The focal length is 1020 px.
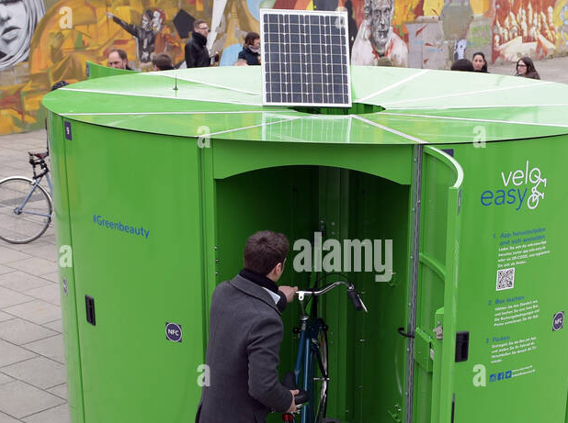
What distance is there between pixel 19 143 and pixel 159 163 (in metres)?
11.7

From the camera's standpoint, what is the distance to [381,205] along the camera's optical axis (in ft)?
19.5

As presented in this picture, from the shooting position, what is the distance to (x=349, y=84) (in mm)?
6637

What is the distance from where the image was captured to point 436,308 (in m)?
4.88

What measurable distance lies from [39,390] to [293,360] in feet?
7.83

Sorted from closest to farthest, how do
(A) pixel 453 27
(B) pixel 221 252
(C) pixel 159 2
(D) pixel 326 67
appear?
(B) pixel 221 252, (D) pixel 326 67, (C) pixel 159 2, (A) pixel 453 27

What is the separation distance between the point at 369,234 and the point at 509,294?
3.16 ft

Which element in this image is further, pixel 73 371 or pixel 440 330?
pixel 73 371

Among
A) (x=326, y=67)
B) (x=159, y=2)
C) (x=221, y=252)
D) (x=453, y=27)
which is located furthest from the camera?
(x=453, y=27)

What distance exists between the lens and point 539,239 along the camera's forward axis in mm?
5596

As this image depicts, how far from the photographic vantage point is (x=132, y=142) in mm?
5554

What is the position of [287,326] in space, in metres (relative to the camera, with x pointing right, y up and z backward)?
(0.02, -0.69, -6.12)

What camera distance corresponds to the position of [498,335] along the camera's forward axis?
220 inches

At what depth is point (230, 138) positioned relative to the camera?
17.2ft

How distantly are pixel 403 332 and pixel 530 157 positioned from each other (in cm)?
118

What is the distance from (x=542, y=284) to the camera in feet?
18.6

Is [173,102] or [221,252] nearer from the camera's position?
[221,252]

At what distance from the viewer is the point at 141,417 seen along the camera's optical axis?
19.3 ft

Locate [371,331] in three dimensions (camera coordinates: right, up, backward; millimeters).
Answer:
(537, -736, -6177)

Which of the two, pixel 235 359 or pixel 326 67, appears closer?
pixel 235 359

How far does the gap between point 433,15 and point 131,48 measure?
861 centimetres

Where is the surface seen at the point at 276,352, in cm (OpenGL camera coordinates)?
(-4, -66, -470)

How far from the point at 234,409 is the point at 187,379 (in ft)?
3.07
